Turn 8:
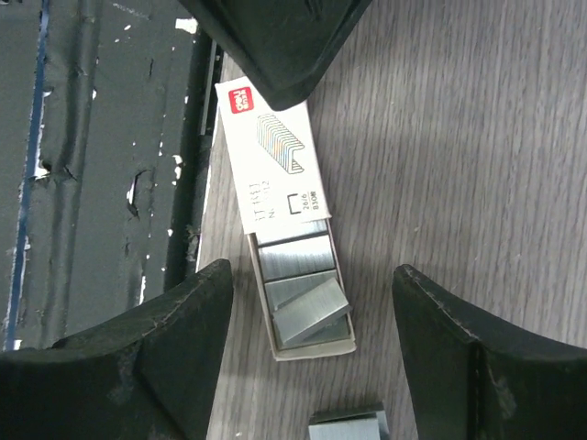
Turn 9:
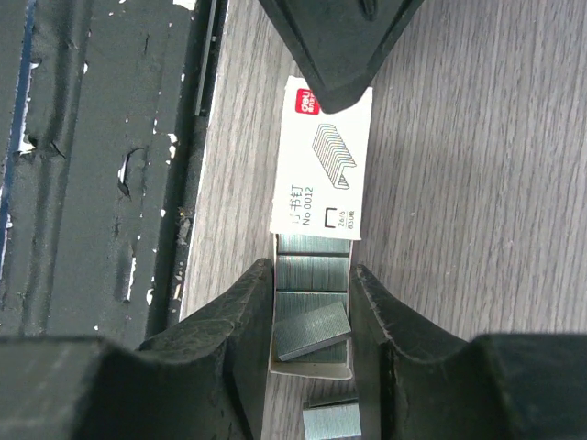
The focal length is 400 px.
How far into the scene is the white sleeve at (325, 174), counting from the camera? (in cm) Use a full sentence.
The image puts the white sleeve at (325, 174) at a depth of 14 cm.
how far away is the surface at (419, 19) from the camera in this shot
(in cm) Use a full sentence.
Along the camera's viewing axis, the surface at (419, 19) is 15 cm out.
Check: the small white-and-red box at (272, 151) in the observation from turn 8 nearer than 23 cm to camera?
yes
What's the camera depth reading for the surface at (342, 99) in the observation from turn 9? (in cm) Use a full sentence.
The distance between the camera and the surface at (342, 99) in the observation from turn 9 comes out to 13 cm.
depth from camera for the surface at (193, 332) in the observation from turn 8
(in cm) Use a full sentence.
The range from the camera to the surface at (193, 332) in the observation from turn 8 is 11 cm.
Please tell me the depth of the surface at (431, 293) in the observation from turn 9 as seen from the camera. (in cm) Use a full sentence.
The z-distance from the camera to the surface at (431, 293) in the observation from turn 9 is 15 cm.
